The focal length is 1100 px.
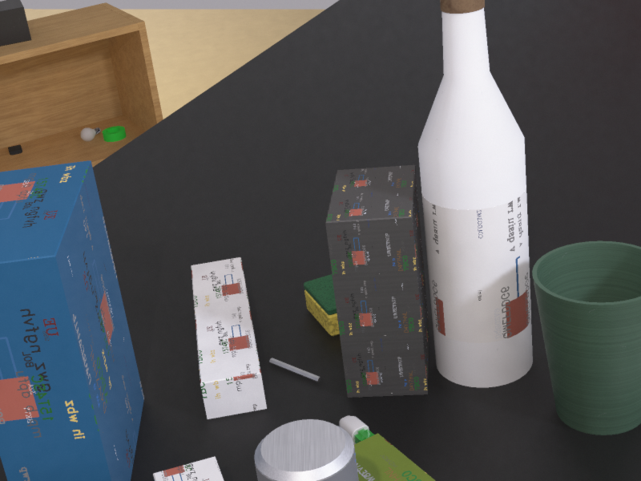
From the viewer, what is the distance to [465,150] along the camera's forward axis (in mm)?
759

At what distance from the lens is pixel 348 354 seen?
2.724 feet

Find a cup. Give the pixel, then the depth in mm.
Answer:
(593, 333), 725 mm

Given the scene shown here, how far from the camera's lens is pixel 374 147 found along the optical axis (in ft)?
4.301

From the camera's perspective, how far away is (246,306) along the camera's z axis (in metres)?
0.927

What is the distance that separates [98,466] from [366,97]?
0.853 metres

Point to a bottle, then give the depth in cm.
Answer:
(475, 214), 77.6 cm

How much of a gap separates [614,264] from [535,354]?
0.390 ft

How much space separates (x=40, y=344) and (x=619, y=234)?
1.915ft

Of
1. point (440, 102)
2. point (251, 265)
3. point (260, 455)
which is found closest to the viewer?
point (260, 455)

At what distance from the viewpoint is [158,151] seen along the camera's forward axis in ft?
4.542

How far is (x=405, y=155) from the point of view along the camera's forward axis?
1275 millimetres

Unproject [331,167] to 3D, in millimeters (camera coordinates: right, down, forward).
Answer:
(12, -85, 1271)

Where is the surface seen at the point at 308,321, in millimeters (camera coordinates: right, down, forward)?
(-11, 71, 960)

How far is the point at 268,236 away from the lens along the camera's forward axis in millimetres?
1123

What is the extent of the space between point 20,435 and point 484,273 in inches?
13.34

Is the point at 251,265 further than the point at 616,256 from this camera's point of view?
Yes

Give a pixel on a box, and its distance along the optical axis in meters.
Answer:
(379, 280), 0.799 meters

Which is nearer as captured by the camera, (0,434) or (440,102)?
(0,434)

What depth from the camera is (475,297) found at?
0.806 metres
